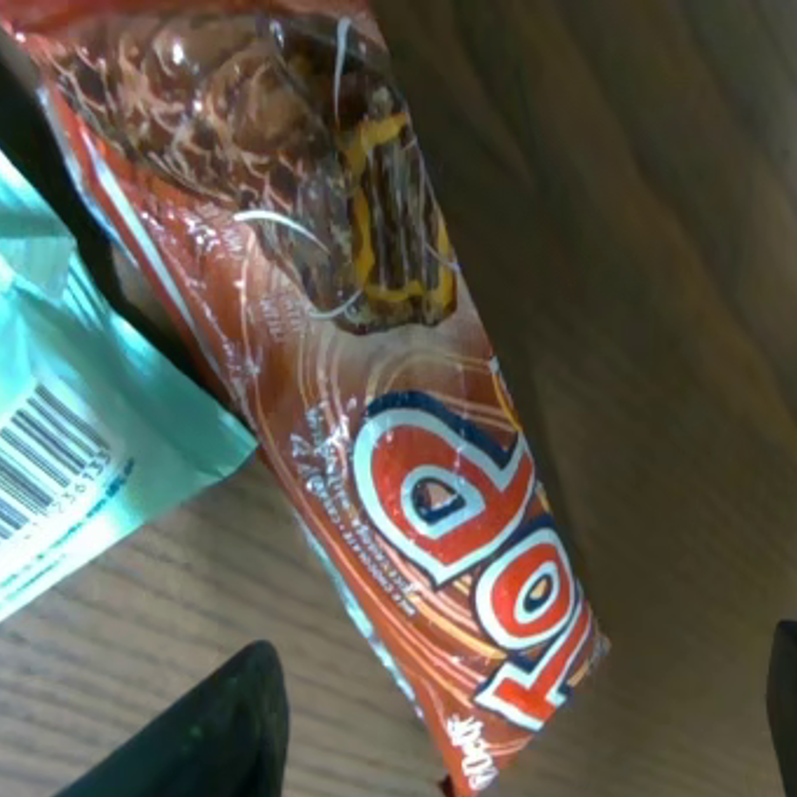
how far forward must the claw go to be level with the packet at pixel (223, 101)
2.4 centimetres in the pointing direction.
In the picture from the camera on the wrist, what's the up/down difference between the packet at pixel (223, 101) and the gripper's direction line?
You need 6.8 centimetres up.
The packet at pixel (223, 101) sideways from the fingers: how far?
3.4 centimetres left, more or less.
